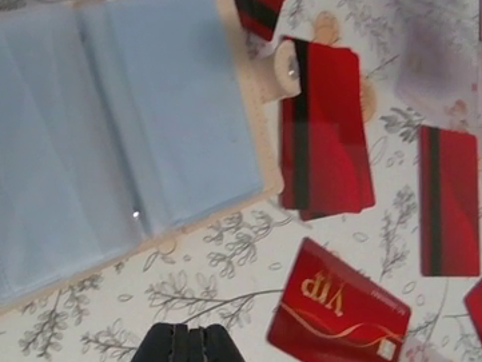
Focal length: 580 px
**For horizontal centring in the photo, must the red VIP card at pixel x=341, y=321 travel left or right?**
Left

**In camera terms, the target is the red VIP card at pixel x=341, y=321: what left/right, up/down and forward/back move should the red credit card at pixel x=325, y=160 make to get there? Round it.**
1 centimeter right, 8 centimeters down, 1 centimeter back

